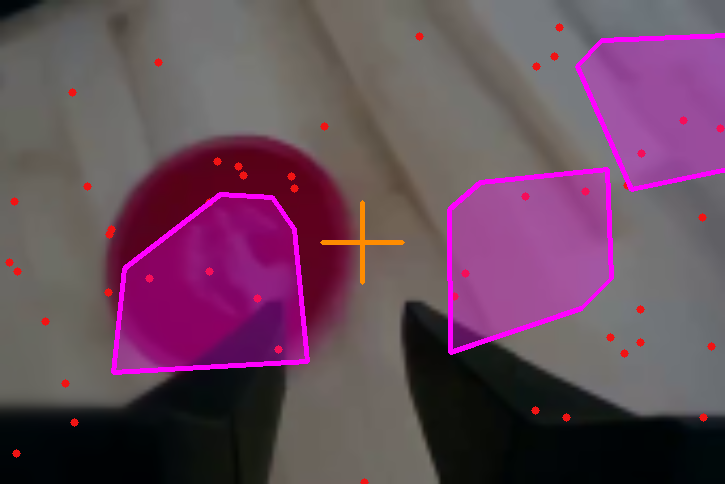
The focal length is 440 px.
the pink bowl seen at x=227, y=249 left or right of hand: left
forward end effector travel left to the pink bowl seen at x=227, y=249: 12 centimeters
